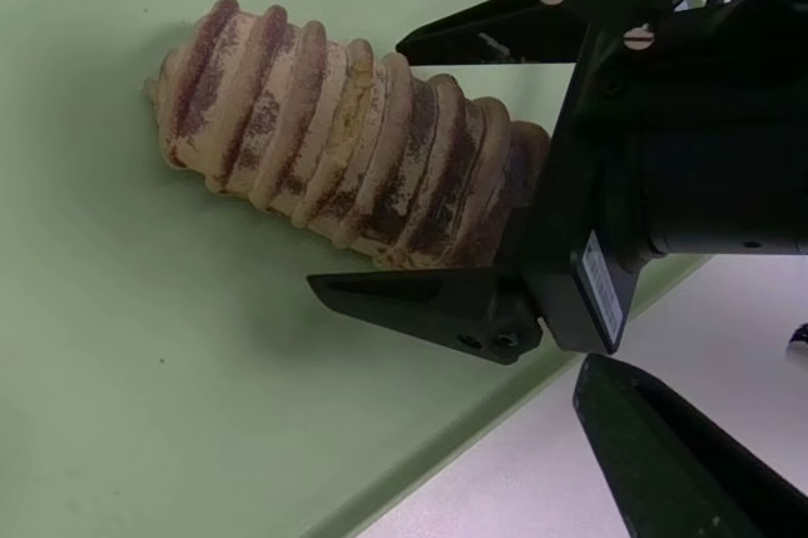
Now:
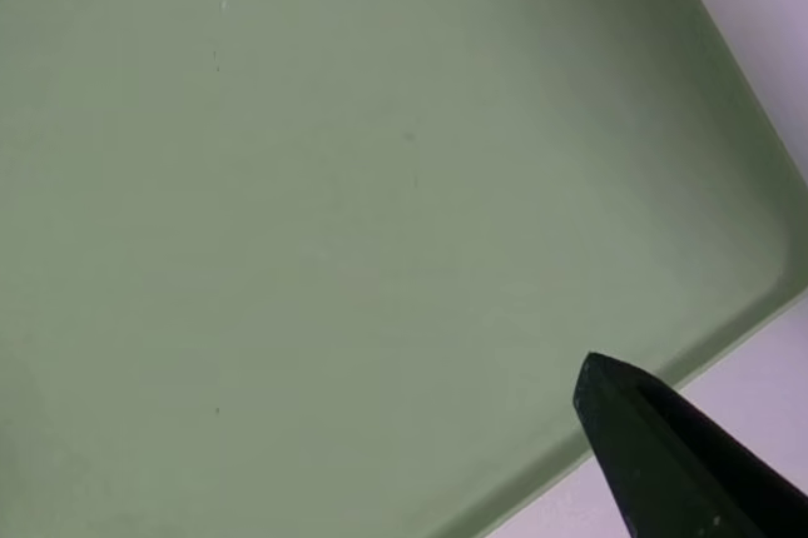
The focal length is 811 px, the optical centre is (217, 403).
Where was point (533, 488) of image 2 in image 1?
[484, 424]
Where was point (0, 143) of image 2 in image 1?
out of view
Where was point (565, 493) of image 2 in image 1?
[519, 427]
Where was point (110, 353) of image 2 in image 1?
[48, 307]
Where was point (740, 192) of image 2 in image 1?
hidden
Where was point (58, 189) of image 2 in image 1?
out of view
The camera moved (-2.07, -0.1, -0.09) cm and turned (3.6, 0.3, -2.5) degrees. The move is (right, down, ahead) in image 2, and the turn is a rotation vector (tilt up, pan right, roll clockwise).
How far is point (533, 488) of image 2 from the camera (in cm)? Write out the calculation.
Same point in image 1: (484, 424)
Lens distortion: small
Corrected for the turn = (484, 424) rotated by (-3.6, -0.3, 2.5) degrees = (478, 487)
Shift in x = 478 - 533 = -55 px
Pixels from centre = 478 - 217 = 261 px
Depth = (focal length · move right - pixels from centre · move ahead) / shift = (811 · (-2.07) - 261 · (-0.09)) / (-55) = (-1678.77 - (-23.49)) / (-55) = -1655.28 / (-55) = 30.1 cm
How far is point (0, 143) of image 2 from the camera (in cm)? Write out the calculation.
Same point in image 1: out of view, so can't triangulate
Depth ≈ 27.4 cm
